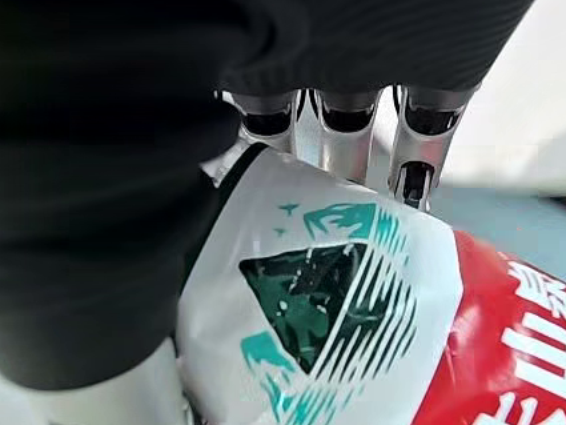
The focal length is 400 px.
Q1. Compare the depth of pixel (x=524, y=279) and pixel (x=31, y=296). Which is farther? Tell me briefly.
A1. Pixel (x=524, y=279) is farther.

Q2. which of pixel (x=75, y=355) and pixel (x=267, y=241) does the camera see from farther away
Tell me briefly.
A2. It's pixel (x=267, y=241).

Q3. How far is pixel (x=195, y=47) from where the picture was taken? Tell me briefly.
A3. Roughly 5.1 cm.

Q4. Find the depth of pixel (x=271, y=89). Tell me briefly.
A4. Its depth is about 7.8 cm.

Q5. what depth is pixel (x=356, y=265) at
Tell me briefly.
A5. Approximately 9.0 cm.

